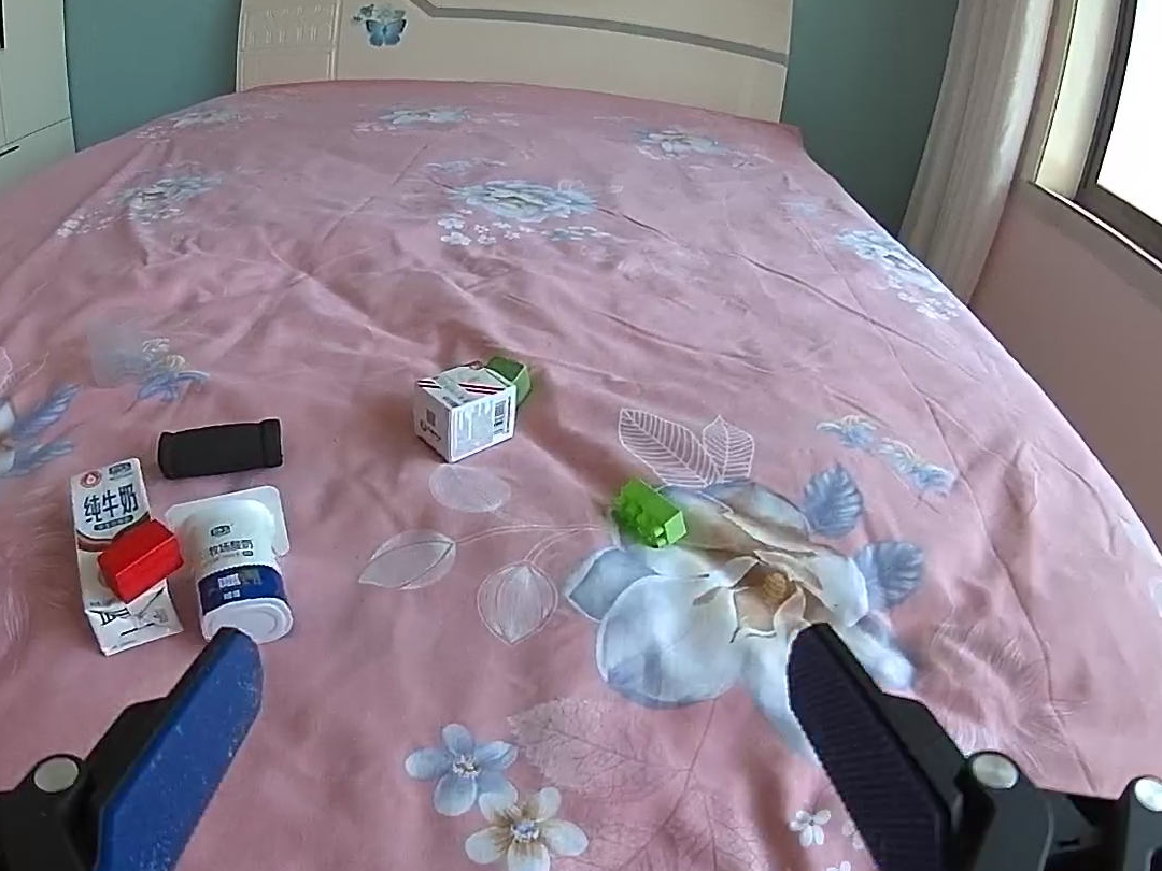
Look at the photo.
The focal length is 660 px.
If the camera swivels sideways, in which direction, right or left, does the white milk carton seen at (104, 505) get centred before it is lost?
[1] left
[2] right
1

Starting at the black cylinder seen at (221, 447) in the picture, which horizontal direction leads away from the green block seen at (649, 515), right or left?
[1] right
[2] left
2

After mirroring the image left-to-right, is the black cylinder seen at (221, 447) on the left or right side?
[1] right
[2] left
1

